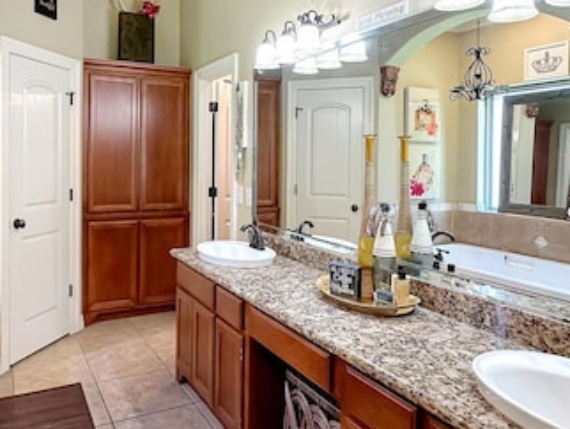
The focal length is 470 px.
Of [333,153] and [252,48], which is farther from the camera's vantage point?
[252,48]

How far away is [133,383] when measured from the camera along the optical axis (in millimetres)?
2909

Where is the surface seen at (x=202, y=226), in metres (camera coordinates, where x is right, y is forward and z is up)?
(-0.73, 4.01, -0.08)

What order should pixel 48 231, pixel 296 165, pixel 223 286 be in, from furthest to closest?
pixel 48 231, pixel 296 165, pixel 223 286

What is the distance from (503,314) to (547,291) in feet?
0.48

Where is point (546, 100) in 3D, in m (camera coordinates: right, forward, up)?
(0.81, 1.58, 0.37)

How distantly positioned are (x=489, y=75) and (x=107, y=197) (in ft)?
9.56

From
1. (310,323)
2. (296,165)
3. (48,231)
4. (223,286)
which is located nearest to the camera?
(310,323)

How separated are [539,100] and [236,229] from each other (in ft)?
6.78

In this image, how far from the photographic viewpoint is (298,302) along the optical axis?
1.93 metres

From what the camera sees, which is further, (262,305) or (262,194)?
(262,194)

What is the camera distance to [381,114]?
2.13 m

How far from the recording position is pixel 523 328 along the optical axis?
1593 mm

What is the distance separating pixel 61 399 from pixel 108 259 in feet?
4.21

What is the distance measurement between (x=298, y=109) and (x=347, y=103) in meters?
0.39

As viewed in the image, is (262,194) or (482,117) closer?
(482,117)

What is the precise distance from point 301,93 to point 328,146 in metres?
0.37

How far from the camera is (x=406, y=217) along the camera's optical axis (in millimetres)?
2037

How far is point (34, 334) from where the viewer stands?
3.18 metres

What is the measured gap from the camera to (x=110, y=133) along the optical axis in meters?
3.60

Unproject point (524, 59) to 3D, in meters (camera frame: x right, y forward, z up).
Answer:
(0.77, 1.62, 0.52)

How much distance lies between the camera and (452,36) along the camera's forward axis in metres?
1.79

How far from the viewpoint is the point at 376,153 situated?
213 centimetres
